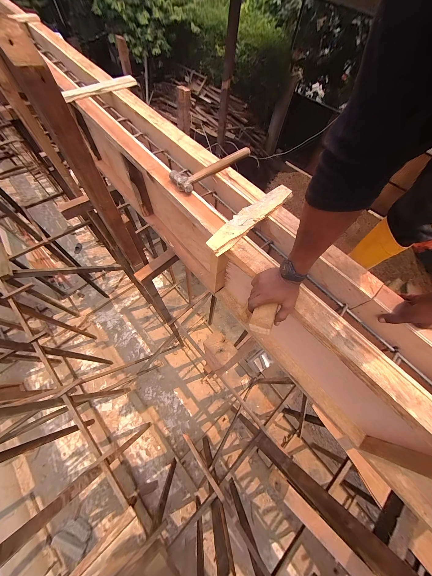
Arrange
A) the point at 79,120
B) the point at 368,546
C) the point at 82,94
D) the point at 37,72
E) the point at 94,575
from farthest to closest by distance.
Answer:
the point at 94,575 → the point at 79,120 → the point at 82,94 → the point at 368,546 → the point at 37,72

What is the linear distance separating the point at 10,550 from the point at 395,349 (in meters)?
1.520

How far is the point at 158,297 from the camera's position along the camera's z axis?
128.3 centimetres

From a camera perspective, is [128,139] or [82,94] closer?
[128,139]

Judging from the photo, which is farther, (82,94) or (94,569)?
(94,569)

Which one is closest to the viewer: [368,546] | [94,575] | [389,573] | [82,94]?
[389,573]

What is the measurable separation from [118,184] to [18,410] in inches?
60.82

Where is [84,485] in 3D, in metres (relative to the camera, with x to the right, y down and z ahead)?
(-0.814, 1.223, 1.160)

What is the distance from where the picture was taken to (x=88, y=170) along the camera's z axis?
483mm

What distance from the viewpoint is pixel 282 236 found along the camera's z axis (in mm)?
567

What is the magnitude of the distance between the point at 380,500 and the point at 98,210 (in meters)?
2.408

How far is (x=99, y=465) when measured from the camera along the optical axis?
53.94 inches

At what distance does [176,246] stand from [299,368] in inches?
30.25

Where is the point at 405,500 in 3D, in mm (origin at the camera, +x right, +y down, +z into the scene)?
(612, 688, 607)

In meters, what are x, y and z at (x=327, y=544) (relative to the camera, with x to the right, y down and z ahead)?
(0.327, 0.749, 0.549)

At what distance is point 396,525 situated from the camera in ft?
1.903

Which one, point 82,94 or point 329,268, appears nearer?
point 329,268

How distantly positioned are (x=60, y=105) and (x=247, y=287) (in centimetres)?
64.7

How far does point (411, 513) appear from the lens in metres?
0.586

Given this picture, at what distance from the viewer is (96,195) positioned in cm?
54.4

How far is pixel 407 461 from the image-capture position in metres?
0.496

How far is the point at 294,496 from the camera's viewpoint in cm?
58.2

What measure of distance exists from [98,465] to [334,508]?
5.026 feet
